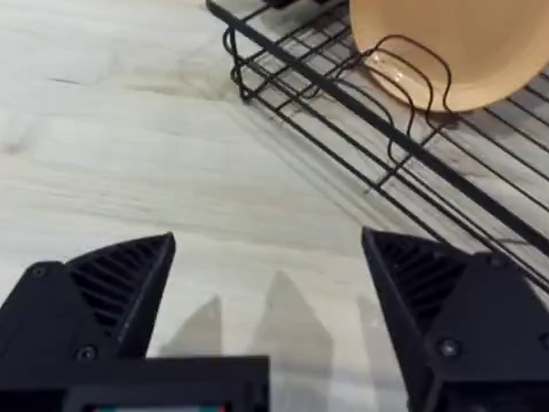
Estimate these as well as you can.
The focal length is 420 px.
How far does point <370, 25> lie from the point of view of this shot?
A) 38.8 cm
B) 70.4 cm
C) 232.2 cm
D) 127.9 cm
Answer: A)
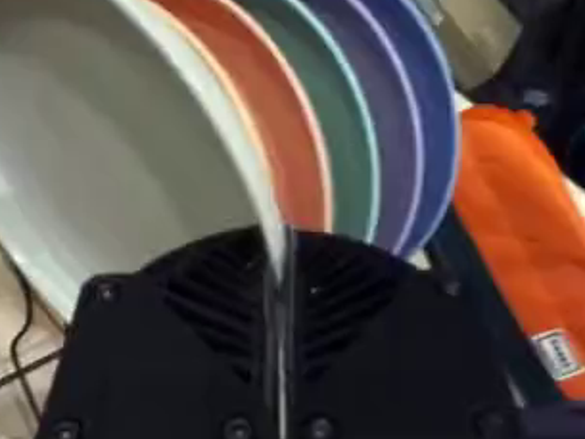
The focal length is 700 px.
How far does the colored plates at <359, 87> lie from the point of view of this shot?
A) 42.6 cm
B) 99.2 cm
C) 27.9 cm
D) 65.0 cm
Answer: C)
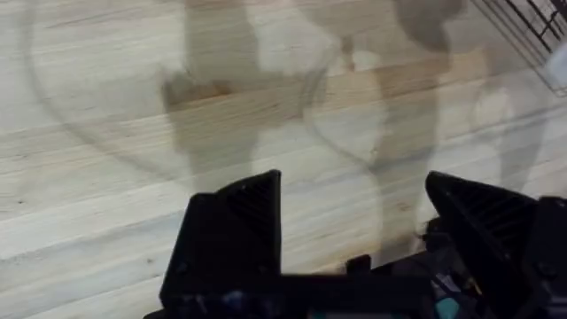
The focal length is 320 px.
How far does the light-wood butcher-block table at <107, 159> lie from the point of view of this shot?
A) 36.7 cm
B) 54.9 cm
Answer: A)
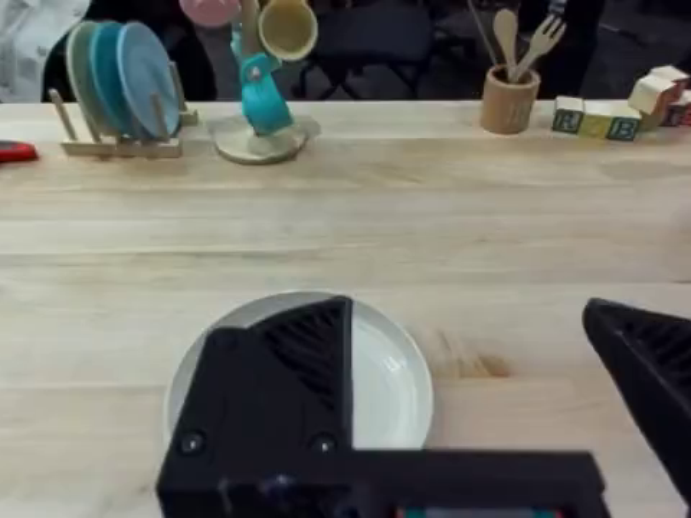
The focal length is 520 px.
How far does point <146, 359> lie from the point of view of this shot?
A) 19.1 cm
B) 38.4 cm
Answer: B)
